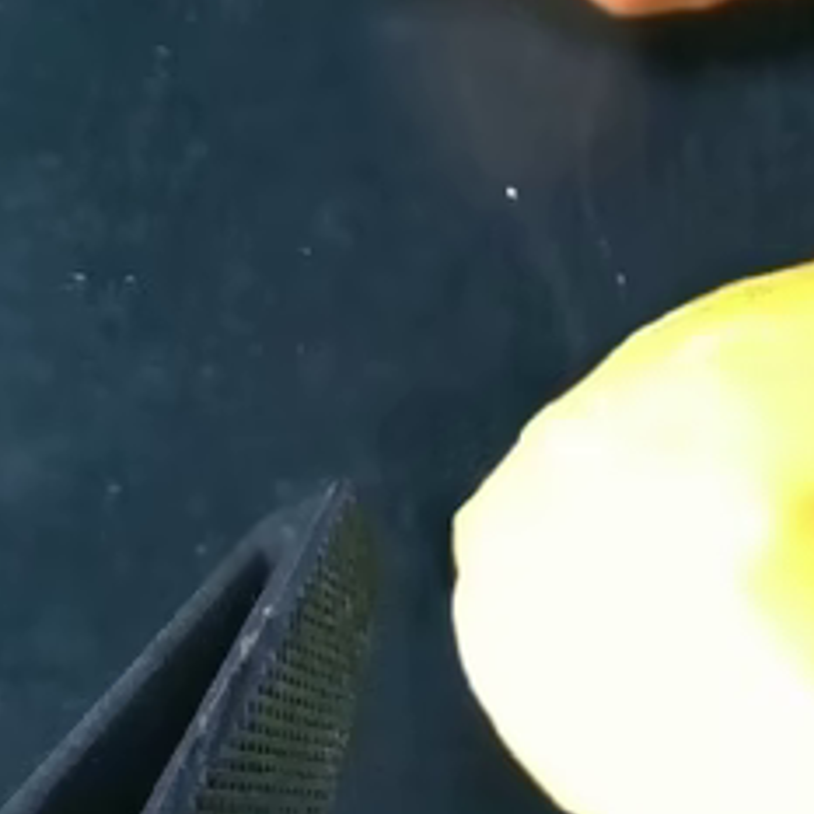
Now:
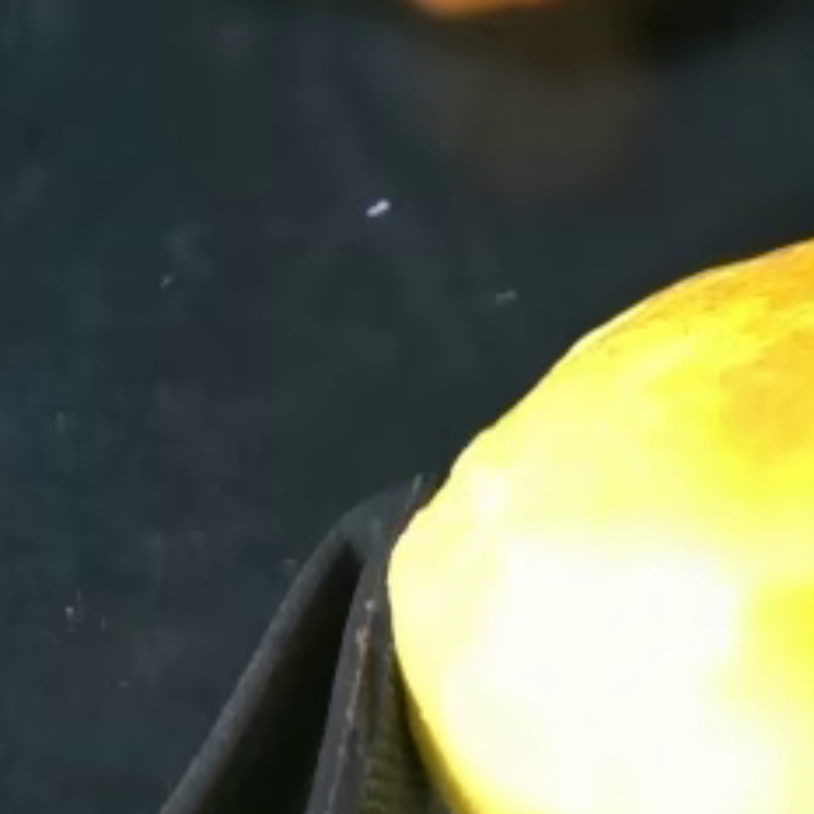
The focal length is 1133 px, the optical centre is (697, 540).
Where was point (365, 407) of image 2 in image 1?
[484, 371]
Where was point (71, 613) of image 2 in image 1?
[198, 552]
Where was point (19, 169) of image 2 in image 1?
[190, 140]
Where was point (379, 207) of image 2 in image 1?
[512, 191]
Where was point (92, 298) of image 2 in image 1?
[245, 261]
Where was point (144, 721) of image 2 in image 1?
hidden
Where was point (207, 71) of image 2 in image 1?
[368, 59]
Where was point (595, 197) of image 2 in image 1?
[708, 188]
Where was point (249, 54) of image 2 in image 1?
[407, 45]
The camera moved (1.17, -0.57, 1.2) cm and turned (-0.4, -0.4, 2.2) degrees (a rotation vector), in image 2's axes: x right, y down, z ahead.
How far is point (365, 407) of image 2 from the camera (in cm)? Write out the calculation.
Match in image 1: (484, 371)
Lens distortion: small
Without the rotation = (484, 371) rotated by (0.4, 0.4, -2.2) degrees = (485, 371)
Parallax in x = 485 - 365 = 120 px
Pixels from centre = 485 - 697 = -212 px
Depth = (focal length * move right - pixels from centre * move ahead) / parallax = (1133 * 1.17 - (-212) * 1.2) / 120 = (1325.61 - (-254.4)) / 120 = 1580.01 / 120 = 13.2 cm
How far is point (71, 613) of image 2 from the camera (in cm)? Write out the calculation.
Match in image 1: (198, 552)
Lens distortion: small
Without the rotation = (198, 552) rotated by (0.4, 0.4, -2.2) degrees = (208, 563)
Parallax in x = 208 - 71 = 137 px
Pixels from centre = 208 - 697 = -489 px
Depth = (focal length * move right - pixels from centre * move ahead) / parallax = (1133 * 1.17 - (-489) * 1.2) / 137 = (1325.61 - (-586.8)) / 137 = 1912.41 / 137 = 14.0 cm
